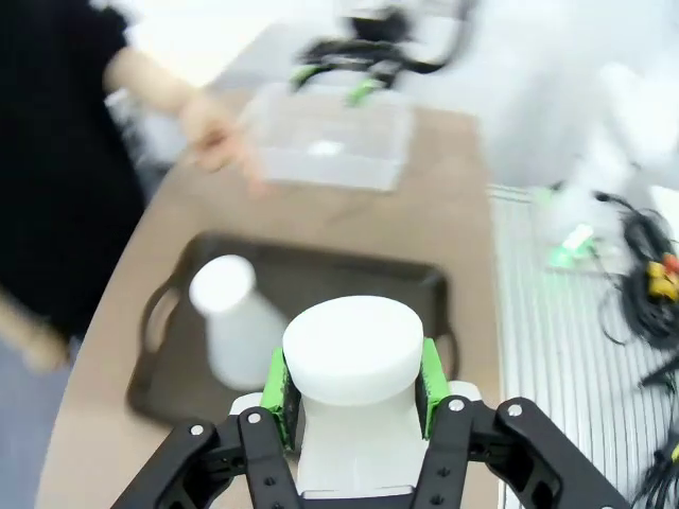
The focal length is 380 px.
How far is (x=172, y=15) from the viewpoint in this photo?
118.5 centimetres

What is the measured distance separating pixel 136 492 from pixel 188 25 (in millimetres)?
1507

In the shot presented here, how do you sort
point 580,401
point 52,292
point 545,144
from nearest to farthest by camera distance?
1. point 52,292
2. point 580,401
3. point 545,144

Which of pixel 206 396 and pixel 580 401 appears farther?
pixel 580 401

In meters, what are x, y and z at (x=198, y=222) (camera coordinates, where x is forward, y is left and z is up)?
(0.606, 0.230, 0.060)

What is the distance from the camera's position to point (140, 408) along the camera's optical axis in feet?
1.385

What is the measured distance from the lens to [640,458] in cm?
49.7

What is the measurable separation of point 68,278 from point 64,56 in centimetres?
35.1

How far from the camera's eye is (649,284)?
2.325ft

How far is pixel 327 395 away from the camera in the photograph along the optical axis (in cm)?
11.1

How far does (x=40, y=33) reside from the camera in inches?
13.72

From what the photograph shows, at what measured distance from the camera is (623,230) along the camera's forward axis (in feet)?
2.728

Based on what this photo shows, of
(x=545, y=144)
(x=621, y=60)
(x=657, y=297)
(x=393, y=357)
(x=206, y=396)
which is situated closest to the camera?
(x=393, y=357)

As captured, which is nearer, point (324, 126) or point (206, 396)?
point (206, 396)

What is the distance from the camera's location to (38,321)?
0.514 meters

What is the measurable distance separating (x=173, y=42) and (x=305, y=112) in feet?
2.355

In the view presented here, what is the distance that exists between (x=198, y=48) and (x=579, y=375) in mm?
1328

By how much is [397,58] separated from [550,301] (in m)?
0.579

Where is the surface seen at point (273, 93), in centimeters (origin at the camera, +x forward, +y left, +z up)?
(71.9, 13.1, 33.0)

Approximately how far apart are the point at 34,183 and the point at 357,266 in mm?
485

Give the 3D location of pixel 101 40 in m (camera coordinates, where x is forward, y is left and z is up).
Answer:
(0.461, 0.377, 0.346)

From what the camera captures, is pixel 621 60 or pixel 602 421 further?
pixel 621 60

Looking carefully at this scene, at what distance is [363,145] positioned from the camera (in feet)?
2.395
